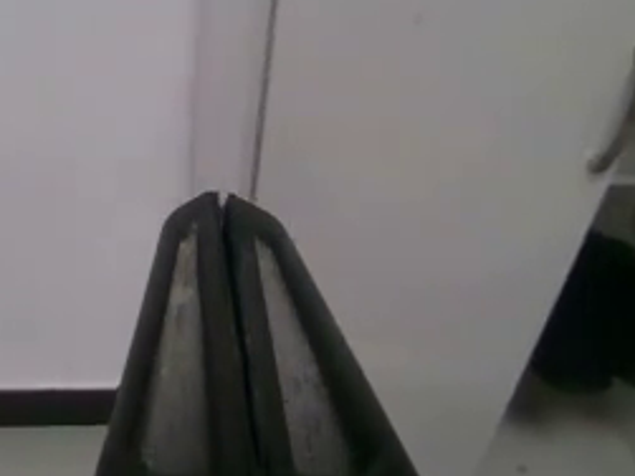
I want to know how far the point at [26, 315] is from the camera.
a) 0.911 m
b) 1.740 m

a)

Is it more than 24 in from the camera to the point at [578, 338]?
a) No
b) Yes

b)

